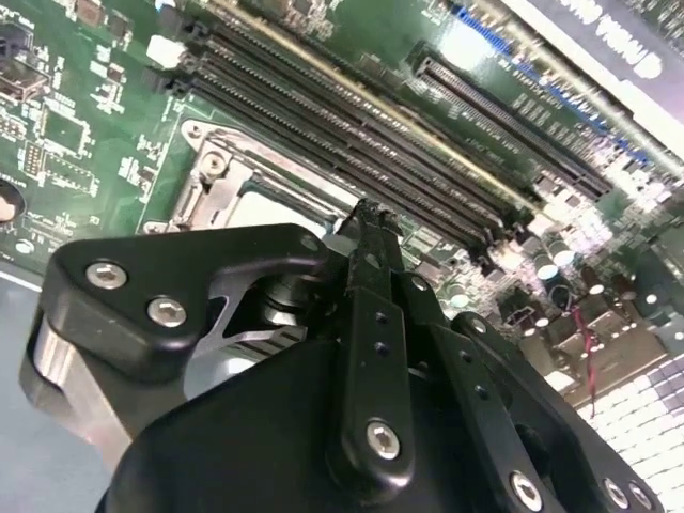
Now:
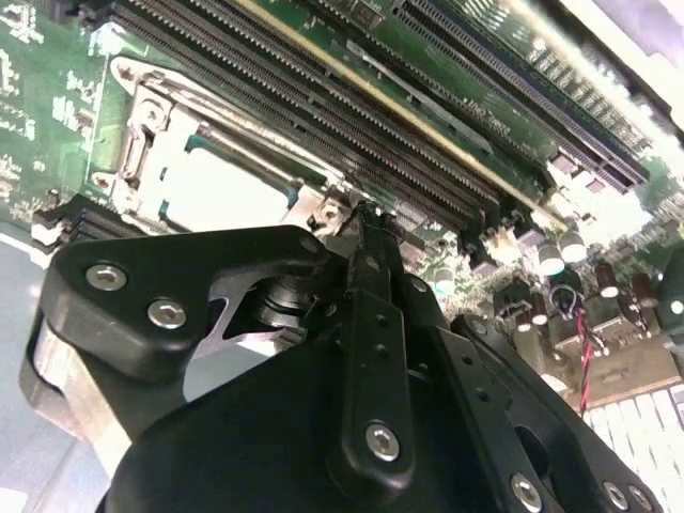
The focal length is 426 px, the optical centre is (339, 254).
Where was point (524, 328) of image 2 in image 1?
[529, 332]
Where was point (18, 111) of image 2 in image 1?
[87, 172]
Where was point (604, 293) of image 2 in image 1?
[592, 291]
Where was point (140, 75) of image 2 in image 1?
[205, 133]
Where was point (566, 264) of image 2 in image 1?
[559, 268]
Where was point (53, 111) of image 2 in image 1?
[120, 170]
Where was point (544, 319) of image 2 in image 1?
[545, 321]
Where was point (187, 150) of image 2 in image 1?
[239, 194]
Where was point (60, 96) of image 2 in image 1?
[128, 157]
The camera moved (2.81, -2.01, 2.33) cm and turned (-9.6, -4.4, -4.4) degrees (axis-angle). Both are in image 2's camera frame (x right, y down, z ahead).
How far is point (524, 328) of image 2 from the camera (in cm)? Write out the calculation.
Match in image 1: (529, 332)
Lens distortion: small
Without the rotation = (529, 332) rotated by (9.6, 4.4, 4.4) degrees = (561, 277)
Disparity in y = 277 - 328 = -51 px
Pixels from centre = 277 - 254 = 23 px
Depth = (focal length * move down - pixels from centre * move ahead) / disparity = (426 * (-2.01) - 23 * 2.33) / (-51) = (-856.26 - 53.59) / (-51) = -909.85 / (-51) = 17.8 cm
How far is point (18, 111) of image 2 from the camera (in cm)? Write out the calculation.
Match in image 1: (87, 172)
Lens distortion: small
Without the rotation = (87, 172) rotated by (9.6, 4.4, 4.4) degrees = (128, 81)
Disparity in x = 128 - 18 = 110 px
Pixels from centre = 128 - 339 = -211 px
Depth = (focal length * move right - pixels from centre * move ahead) / disparity = (426 * 2.81 - (-211) * 2.33) / 110 = (1197.06 - (-491.63)) / 110 = 1688.69 / 110 = 15.4 cm
